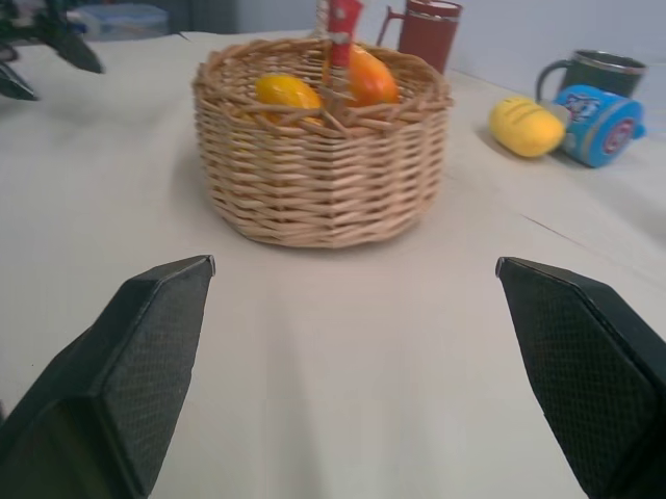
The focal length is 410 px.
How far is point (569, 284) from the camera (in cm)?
7.4
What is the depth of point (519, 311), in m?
0.093
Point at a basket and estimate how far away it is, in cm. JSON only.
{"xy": [304, 177], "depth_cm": 25.9}
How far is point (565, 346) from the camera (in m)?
0.074
